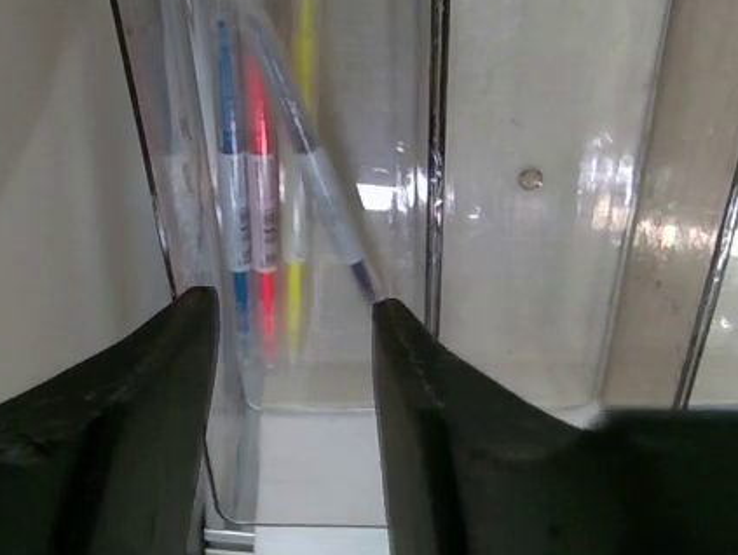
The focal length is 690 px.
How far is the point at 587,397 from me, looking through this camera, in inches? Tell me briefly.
The point at 587,397 sits about 12.1 inches away.

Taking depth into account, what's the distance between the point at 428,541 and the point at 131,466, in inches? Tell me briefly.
My estimate is 1.4 inches.

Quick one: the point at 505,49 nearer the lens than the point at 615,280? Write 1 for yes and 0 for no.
1

